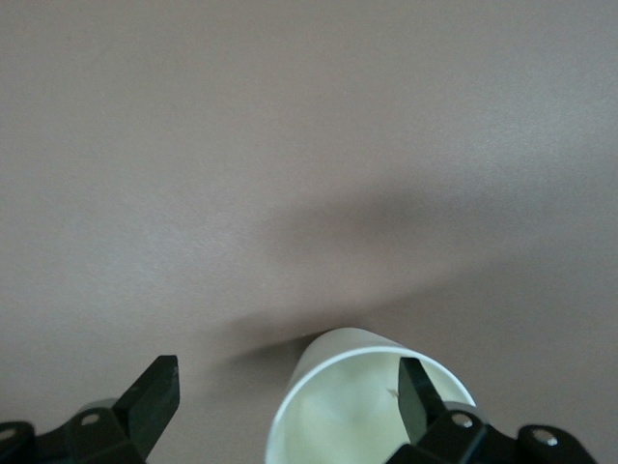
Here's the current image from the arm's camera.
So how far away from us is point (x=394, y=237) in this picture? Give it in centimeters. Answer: roughly 21.1 centimeters
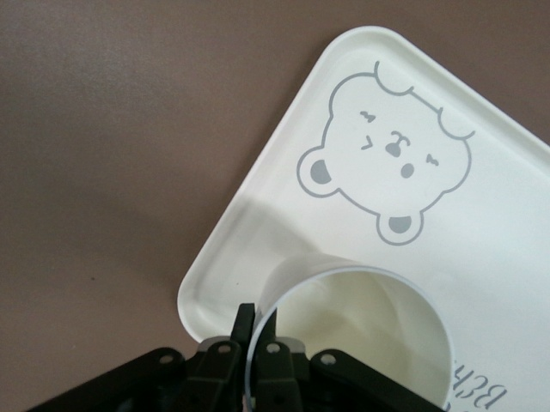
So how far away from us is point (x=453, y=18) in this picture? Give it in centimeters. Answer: roughly 20.4 centimeters
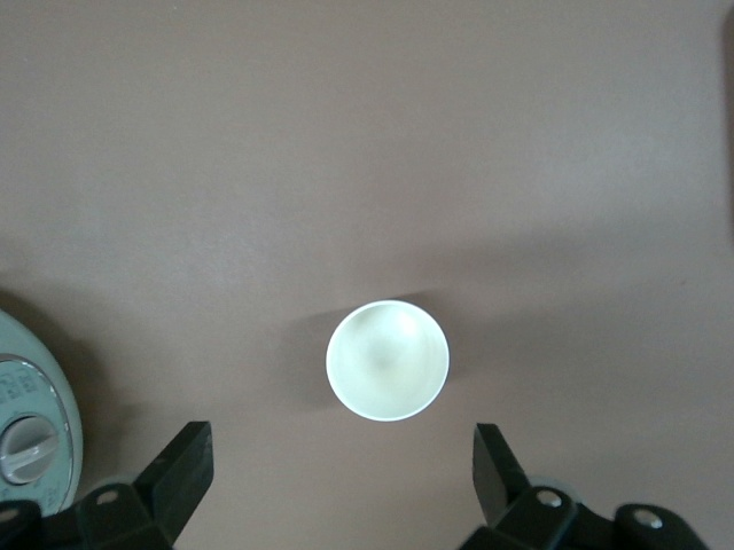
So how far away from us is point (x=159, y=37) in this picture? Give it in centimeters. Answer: roughly 34.4 centimeters
